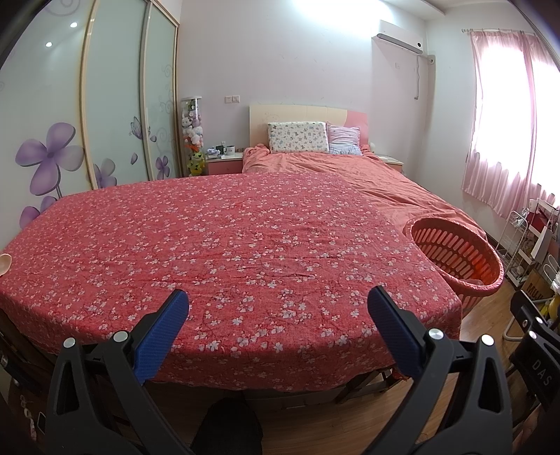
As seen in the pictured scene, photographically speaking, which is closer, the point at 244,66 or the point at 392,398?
the point at 392,398

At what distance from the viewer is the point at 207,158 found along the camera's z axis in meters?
2.164

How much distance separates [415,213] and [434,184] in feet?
7.259

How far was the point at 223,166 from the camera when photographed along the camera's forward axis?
85.94 inches

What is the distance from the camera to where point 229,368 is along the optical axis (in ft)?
0.613

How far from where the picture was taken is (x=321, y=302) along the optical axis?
0.778 ft

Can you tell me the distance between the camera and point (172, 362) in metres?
0.179

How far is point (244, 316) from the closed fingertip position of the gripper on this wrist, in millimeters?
113

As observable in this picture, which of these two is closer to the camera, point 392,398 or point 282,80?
point 392,398

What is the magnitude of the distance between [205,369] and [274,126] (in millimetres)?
2385

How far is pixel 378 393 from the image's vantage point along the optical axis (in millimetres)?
659

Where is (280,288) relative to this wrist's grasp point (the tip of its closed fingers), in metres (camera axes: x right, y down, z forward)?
(0.002, 0.038, 0.127)

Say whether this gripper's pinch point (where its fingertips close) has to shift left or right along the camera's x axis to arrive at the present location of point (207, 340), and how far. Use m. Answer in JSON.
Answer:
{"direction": "left", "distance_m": 0.072}

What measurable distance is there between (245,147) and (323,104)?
1.113 meters

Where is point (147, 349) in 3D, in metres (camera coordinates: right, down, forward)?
(-0.051, 0.047, 0.063)

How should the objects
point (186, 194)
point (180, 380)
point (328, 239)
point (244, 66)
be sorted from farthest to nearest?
point (244, 66)
point (186, 194)
point (328, 239)
point (180, 380)

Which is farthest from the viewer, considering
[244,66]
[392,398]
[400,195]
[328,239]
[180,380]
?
[244,66]

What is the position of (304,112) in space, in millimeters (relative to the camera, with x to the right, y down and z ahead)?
(303, -1365, 2265)

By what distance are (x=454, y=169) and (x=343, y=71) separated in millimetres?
1940

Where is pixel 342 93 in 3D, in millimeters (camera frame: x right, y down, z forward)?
(799, -1694, 2247)

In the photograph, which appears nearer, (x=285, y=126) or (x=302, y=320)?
(x=302, y=320)

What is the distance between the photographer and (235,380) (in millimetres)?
198

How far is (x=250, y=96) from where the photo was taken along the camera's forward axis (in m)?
2.173

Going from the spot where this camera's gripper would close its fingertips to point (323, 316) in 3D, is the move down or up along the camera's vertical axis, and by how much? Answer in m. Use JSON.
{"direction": "down", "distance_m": 0.062}

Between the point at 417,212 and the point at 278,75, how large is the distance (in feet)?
7.055

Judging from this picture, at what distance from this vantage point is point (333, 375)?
0.210 meters

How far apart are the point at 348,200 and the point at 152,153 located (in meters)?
1.861
